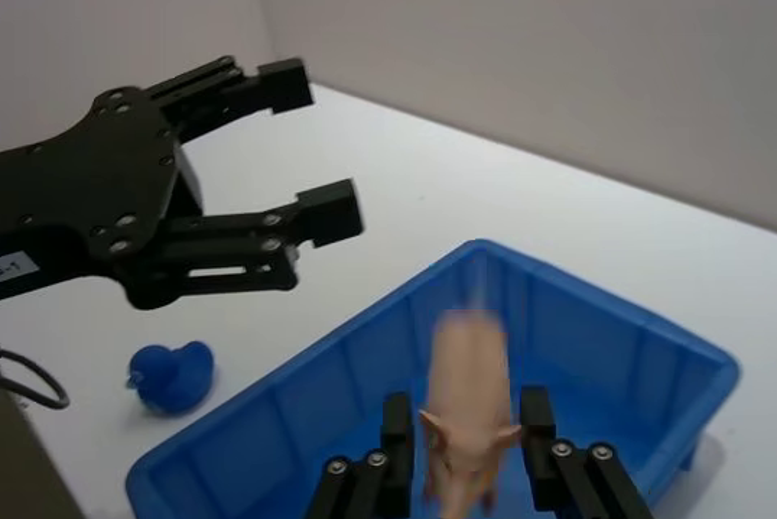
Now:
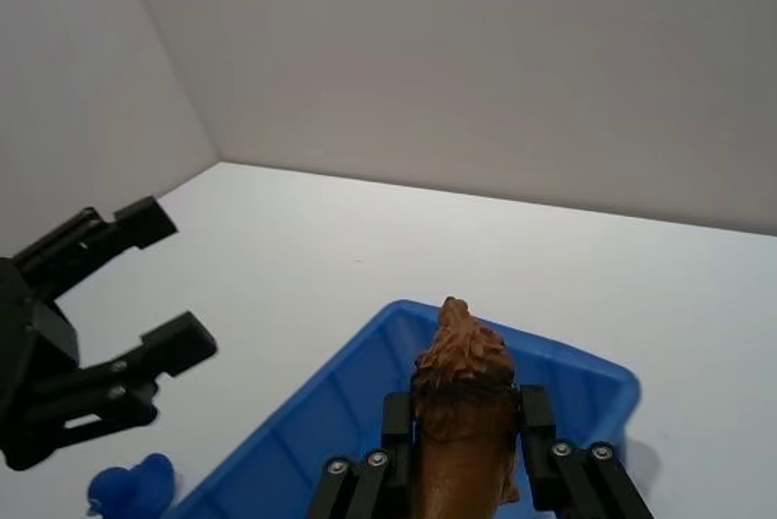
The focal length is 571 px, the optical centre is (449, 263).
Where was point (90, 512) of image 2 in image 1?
[128, 384]
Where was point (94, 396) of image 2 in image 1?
[241, 248]
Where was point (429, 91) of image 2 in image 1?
[529, 39]
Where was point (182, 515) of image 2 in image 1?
[243, 404]
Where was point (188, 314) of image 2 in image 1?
[347, 182]
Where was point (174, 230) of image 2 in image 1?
[309, 102]
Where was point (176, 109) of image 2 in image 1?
[250, 6]
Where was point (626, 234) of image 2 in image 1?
[704, 228]
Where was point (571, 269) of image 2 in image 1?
[644, 250]
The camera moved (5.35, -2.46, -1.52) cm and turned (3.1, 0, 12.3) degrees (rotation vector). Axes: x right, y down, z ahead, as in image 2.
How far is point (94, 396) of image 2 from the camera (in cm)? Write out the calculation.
In image 1: (241, 248)
Lens distortion: small
Without the rotation = (241, 248) rotated by (-3.1, 0, -12.3) degrees = (245, 323)
Shift in x = 245 − 94 = 151 px
Pixels from centre = 245 − 449 = -204 px
Depth = (focal length × move right − pixels from centre × move ahead) ÷ shift = (571 × 5.35 − (-204) × (-1.52)) ÷ 151 = (3054.85 − 310.08) ÷ 151 = 2744.77 ÷ 151 = 18.2 cm
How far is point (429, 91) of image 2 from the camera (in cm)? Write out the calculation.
In image 1: (529, 39)
Lens distortion: small
Without the rotation = (529, 39) rotated by (-3.1, 0, -12.3) degrees = (482, 62)
Shift in x = 482 − 429 = 53 px
Pixels from centre = 482 − 449 = 33 px
Depth = (focal length × move right − pixels from centre × move ahead) ÷ shift = (571 × 5.35 − 33 × (-1.52)) ÷ 53 = (3054.85 − (-50.16)) ÷ 53 = 3105.01 ÷ 53 = 58.6 cm
